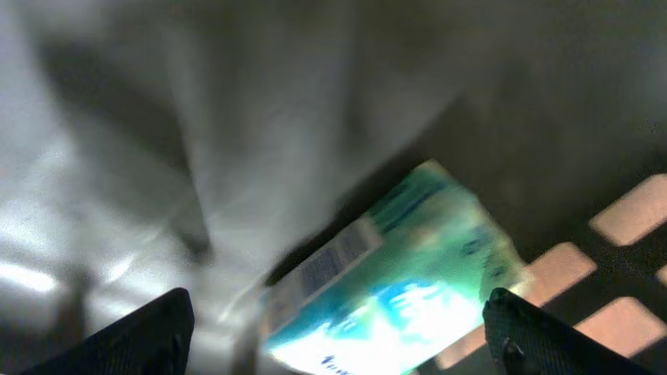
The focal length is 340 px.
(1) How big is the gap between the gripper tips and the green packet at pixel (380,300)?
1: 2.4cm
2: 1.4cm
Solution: 2
